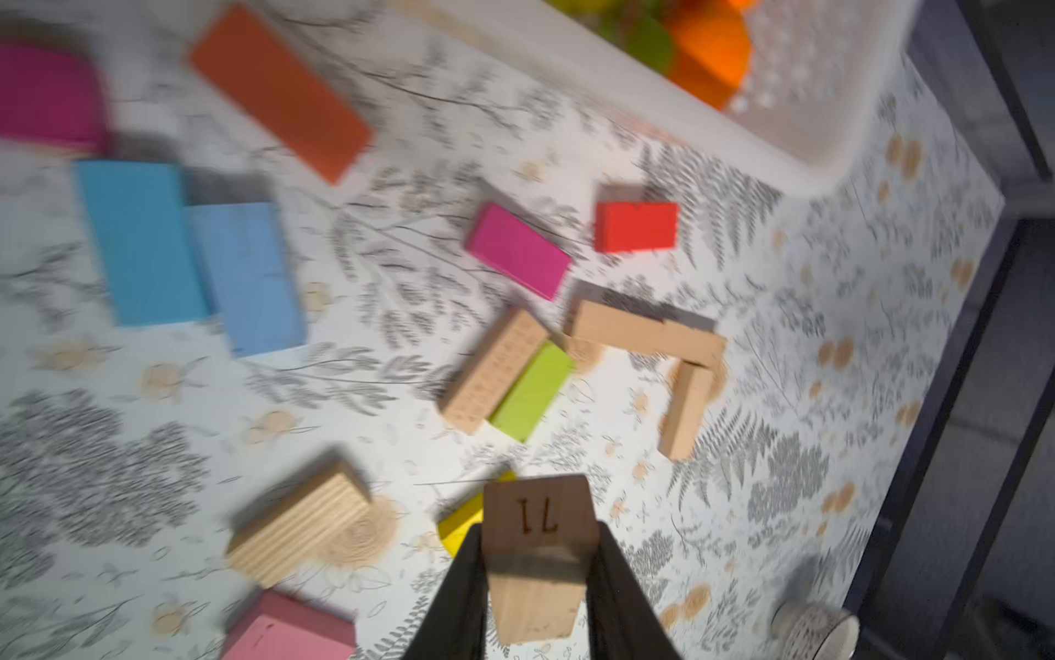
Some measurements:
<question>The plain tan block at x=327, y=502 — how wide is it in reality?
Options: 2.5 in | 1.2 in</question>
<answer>1.2 in</answer>
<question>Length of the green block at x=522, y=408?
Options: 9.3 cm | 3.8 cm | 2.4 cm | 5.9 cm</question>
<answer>5.9 cm</answer>
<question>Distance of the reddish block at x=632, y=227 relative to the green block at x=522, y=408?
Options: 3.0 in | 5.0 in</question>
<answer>5.0 in</answer>
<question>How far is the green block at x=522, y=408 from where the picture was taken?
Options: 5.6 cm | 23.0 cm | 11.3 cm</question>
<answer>23.0 cm</answer>
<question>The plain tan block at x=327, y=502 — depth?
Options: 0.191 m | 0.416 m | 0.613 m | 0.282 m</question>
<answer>0.191 m</answer>
